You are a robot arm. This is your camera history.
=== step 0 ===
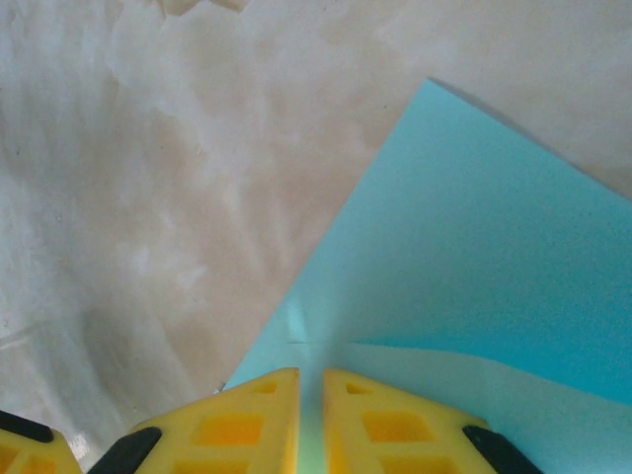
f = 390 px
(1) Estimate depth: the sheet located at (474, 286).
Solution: 7.3 cm
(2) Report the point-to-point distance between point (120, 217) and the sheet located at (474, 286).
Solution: 12.8 cm
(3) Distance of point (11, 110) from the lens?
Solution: 20.4 cm
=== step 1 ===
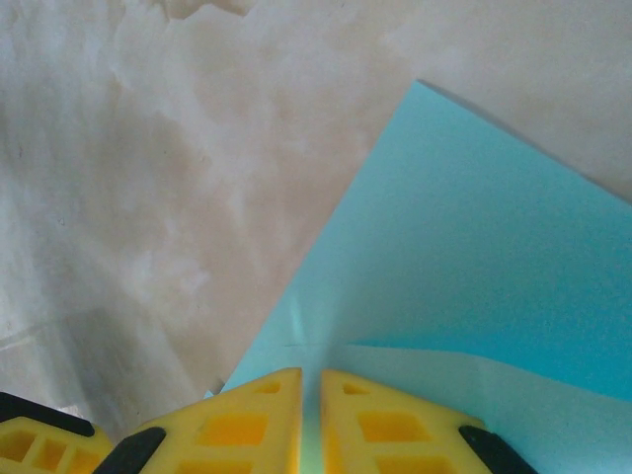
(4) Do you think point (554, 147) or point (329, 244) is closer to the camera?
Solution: Point (554, 147)
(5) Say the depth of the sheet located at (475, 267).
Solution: 7.2 cm
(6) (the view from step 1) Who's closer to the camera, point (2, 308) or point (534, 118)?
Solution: Point (534, 118)
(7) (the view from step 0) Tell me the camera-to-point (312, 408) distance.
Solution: 9.5 cm
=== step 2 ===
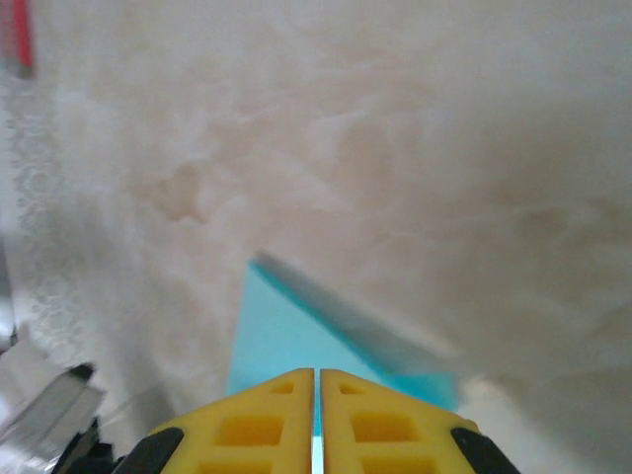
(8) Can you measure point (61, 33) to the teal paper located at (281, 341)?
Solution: 27.2 cm
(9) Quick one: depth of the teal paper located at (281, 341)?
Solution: 14.7 cm
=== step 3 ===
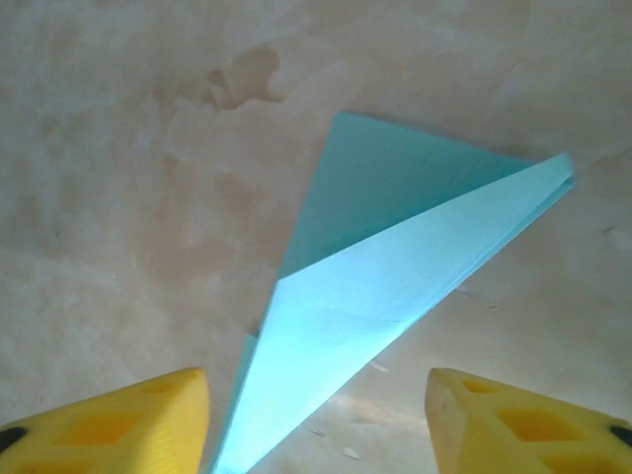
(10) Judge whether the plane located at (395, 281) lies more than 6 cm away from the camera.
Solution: Yes
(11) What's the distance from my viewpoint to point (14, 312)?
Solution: 25.8 cm
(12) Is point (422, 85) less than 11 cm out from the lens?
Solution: No
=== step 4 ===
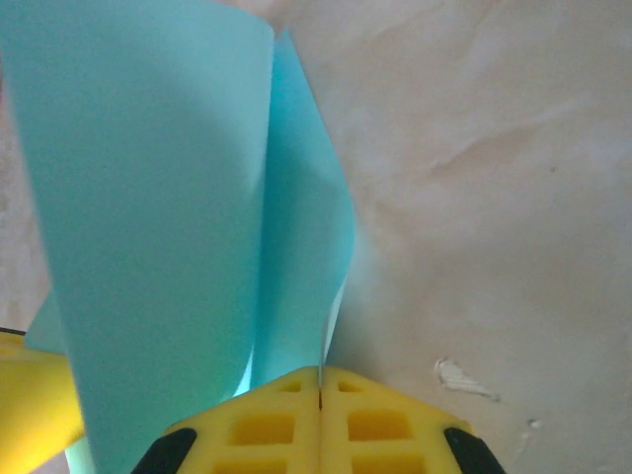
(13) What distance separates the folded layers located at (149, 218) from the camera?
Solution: 8.6 cm
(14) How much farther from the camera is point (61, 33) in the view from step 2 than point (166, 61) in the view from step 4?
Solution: 18.2 cm
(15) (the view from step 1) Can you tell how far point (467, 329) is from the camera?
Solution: 7.4 cm
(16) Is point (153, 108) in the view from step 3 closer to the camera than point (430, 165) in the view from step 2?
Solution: No
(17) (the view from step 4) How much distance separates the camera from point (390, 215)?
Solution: 9.2 cm
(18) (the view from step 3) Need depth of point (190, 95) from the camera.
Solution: 19.2 cm
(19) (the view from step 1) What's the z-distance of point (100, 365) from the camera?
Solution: 16.6 cm
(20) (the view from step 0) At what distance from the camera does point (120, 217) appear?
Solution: 14.6 cm
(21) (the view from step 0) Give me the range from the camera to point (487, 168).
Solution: 7.0 cm
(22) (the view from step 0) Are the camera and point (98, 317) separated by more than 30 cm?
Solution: No
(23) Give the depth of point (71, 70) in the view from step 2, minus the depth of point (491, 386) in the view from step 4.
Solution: 18.7 cm
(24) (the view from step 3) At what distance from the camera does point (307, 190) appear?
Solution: 16.5 cm
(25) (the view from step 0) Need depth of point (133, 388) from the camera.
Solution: 15.0 cm
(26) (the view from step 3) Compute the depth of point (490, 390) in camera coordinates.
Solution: 7.7 cm
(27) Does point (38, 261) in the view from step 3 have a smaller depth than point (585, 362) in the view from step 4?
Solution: No
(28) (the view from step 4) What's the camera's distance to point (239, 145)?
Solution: 9.9 cm
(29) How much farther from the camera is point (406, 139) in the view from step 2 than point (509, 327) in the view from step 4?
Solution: 2.7 cm
